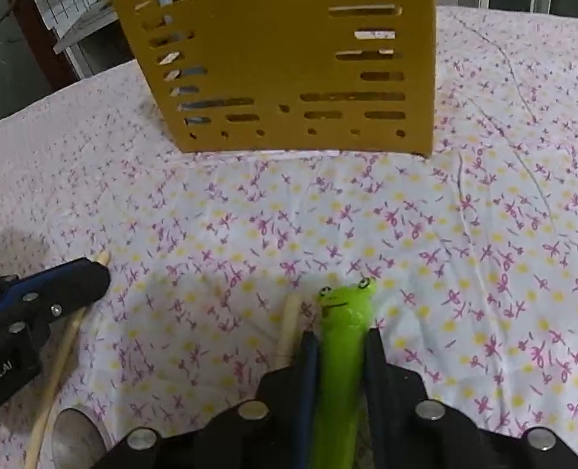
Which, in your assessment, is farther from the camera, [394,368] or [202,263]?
[202,263]

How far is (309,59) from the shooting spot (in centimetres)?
15.0

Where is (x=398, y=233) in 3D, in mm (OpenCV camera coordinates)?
(45, -1, 146)

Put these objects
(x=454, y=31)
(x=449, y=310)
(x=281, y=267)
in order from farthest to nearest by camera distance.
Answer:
(x=454, y=31)
(x=281, y=267)
(x=449, y=310)

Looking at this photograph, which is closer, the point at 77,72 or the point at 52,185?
the point at 52,185

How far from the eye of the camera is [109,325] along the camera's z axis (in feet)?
0.502

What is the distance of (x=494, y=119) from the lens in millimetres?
175

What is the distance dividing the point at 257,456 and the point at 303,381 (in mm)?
25

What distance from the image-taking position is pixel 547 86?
7.26 inches

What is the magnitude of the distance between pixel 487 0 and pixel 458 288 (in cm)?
126.3

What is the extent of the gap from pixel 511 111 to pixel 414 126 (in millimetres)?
73

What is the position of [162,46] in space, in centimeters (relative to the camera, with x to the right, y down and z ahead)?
(-6.7, -9.5, 16.2)

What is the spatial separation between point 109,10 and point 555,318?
3.257 feet

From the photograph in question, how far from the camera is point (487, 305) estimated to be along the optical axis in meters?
0.117

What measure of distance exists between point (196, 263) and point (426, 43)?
137mm

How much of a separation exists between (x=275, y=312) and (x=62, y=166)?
0.233m

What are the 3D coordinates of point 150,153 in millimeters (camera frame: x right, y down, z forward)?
(-92, -53, 227)

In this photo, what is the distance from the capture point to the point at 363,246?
147 millimetres

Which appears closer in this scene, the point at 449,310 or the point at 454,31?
the point at 449,310

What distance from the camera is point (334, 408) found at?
0.098 metres

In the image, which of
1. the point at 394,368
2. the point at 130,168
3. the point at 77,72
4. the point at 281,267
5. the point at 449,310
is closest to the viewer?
the point at 394,368

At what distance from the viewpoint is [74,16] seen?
1029 mm

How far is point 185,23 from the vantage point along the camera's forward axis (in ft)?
0.487
